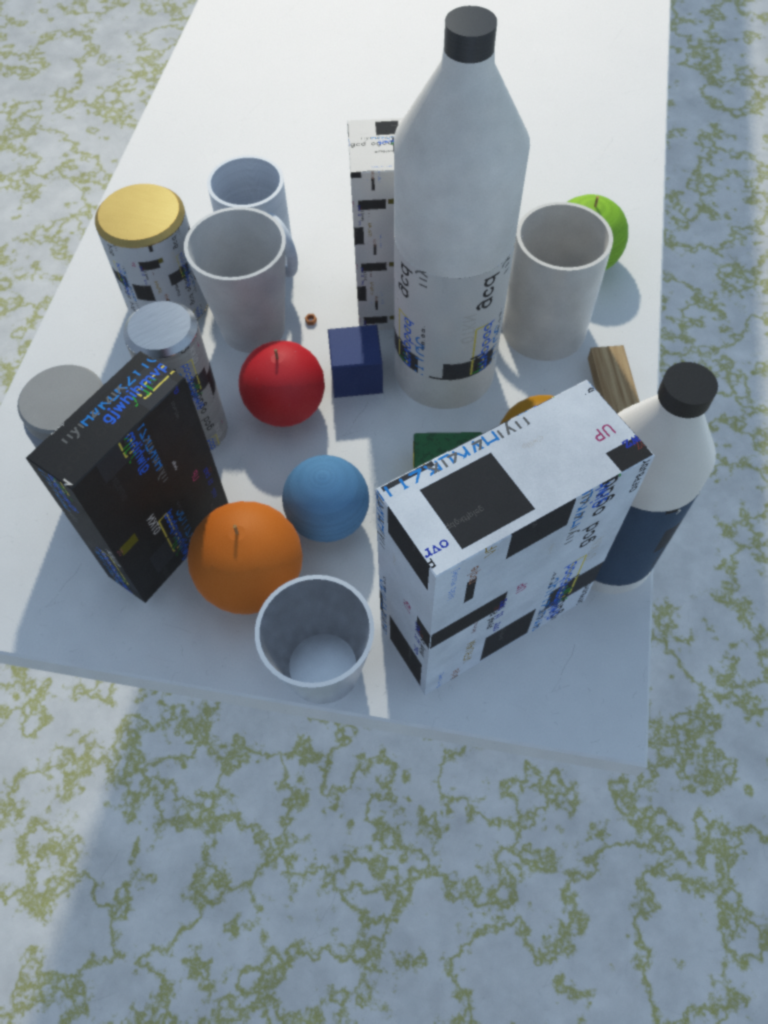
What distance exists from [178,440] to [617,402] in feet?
1.20

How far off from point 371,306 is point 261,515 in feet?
0.81

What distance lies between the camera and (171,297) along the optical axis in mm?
740

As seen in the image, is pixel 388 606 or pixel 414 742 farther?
pixel 414 742

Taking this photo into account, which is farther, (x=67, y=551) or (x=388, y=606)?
(x=67, y=551)

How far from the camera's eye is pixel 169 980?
1115 millimetres

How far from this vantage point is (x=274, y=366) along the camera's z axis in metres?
0.68

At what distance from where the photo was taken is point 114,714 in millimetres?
1288

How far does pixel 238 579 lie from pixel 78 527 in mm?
113

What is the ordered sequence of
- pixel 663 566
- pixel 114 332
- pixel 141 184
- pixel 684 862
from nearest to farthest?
1. pixel 141 184
2. pixel 114 332
3. pixel 684 862
4. pixel 663 566

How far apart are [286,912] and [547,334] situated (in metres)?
0.85

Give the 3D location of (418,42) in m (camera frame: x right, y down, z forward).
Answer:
(0.040, -0.542, 0.987)

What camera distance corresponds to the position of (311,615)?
24.01 inches

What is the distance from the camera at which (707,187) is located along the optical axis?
1827mm

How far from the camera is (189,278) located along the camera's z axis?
74.1cm

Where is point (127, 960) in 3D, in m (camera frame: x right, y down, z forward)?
(-0.338, 0.591, 1.127)

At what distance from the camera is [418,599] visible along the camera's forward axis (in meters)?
0.49
